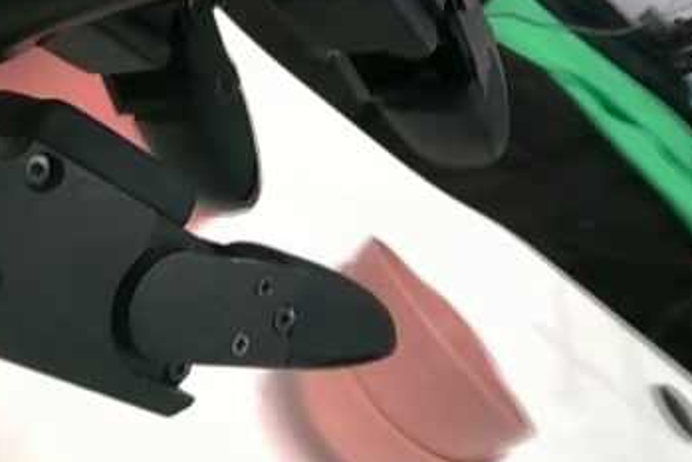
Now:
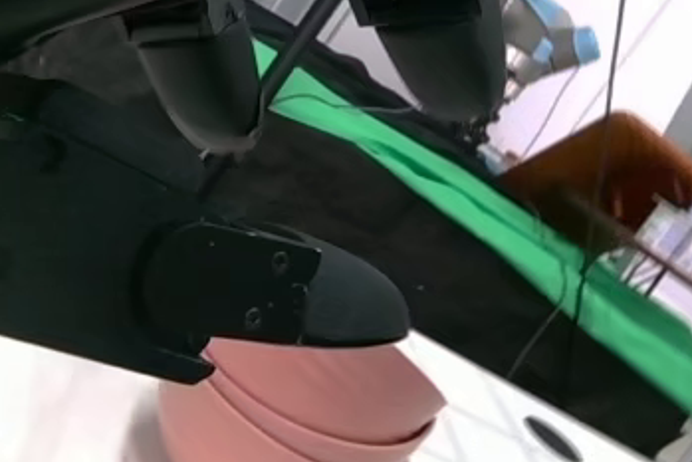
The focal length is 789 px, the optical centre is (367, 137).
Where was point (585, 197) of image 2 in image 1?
out of view
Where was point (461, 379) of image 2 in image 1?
[594, 331]
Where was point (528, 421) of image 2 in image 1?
[657, 388]
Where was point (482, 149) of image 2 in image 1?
out of view
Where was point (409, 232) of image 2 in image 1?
[586, 169]
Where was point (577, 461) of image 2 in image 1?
out of view
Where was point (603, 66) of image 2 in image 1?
out of view
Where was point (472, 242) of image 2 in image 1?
[650, 191]
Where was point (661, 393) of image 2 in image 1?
out of view
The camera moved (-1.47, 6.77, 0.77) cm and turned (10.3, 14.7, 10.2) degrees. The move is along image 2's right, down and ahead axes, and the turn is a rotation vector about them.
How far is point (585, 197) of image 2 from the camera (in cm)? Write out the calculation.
Match in image 1: out of view, so can't triangulate
Depth by eye: about 120.1 cm
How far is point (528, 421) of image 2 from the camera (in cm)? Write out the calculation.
Match in image 1: (657, 388)
Lens distortion: small
With the camera's turn undone = (657, 388) rotated by (-10.3, -14.7, -10.2) degrees = (507, 492)
Disparity in y = 492 - 421 = 71 px
Pixels from centre = 492 - 137 = 355 px
Depth = (focal length * move down - pixels from centre * move ahead) / disparity = (789 * 6.77 - 355 * 0.77) / 71 = (5341.53 - 273.35) / 71 = 5068.18 / 71 = 71.4 cm
